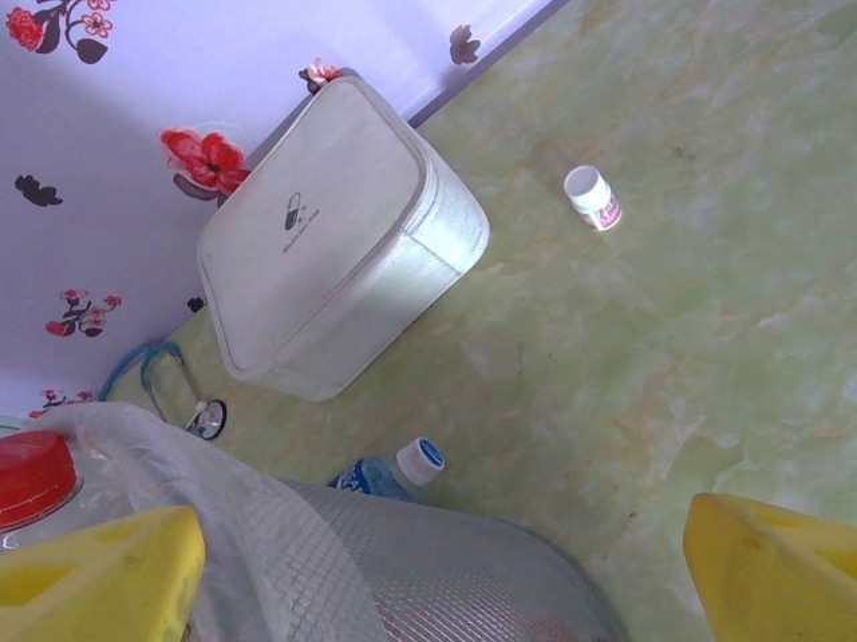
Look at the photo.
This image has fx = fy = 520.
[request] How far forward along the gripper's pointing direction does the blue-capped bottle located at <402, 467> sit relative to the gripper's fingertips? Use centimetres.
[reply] 23.3 centimetres
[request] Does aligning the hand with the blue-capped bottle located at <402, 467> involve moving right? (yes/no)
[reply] No
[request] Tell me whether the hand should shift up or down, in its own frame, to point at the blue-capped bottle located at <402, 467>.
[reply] Down
